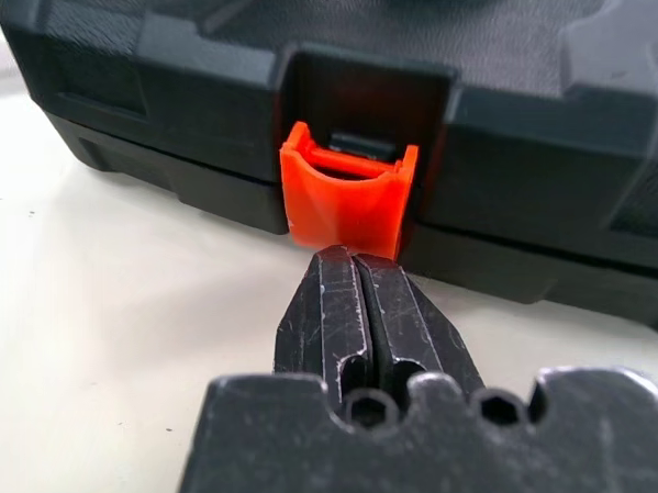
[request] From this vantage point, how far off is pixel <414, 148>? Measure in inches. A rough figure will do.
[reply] 3 in, roughly.
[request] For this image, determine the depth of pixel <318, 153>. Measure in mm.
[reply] Estimated at 92 mm.
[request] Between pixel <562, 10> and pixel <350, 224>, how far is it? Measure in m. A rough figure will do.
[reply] 0.06 m
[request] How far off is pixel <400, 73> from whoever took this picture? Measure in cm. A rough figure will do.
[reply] Depth: 8 cm.
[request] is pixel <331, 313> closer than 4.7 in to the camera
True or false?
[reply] True
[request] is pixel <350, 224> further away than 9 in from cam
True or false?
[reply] False
